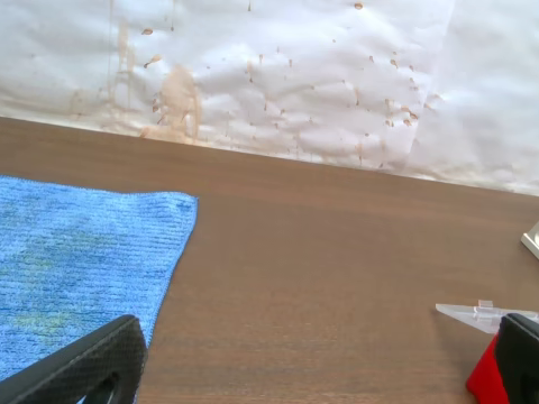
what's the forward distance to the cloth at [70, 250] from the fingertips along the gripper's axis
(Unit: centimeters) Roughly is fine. The cloth at [70, 250] is 20 cm ahead.
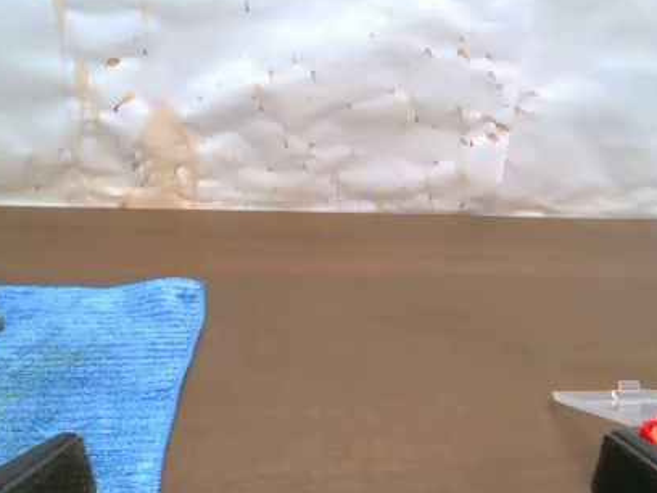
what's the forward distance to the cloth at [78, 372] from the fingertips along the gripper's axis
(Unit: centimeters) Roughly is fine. The cloth at [78, 372] is 21 cm ahead.
